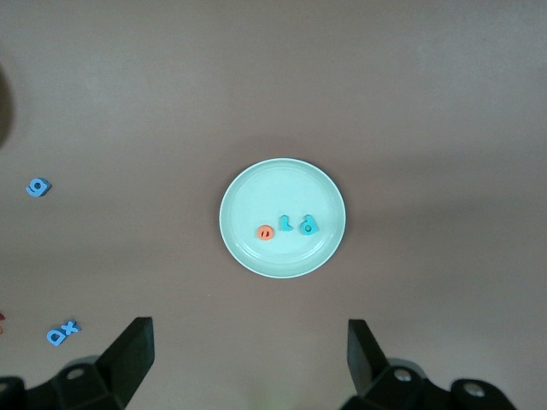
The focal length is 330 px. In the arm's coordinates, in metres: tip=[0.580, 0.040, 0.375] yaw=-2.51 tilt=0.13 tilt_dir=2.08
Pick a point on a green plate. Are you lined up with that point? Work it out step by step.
Green plate: pixel (273, 189)
Where the gripper would land: (270, 186)
Gap right in the picture ≈ 0.006 m
Gap up in the picture ≈ -0.006 m
Picture right, in the arm's axes = (cos(yaw), sin(yaw)) = (cos(-2.51), sin(-2.51)) = (-0.807, -0.590)
Picture up, in the arm's axes = (-sin(yaw), cos(yaw)) = (0.590, -0.807)
Move = gap right × picture right + gap up × picture up = 0.006 × (-0.807, -0.590) + (-0.006) × (0.590, -0.807) = (-0.008, 0.001) m
Target = tip + move = (0.580, 0.040) + (-0.008, 0.001) = (0.572, 0.041) m
Length of the move = √((-0.008)² + 0.001²) = 0.008 m
Lined up (within 0.02 m)? 0.008 < 0.02, so yes
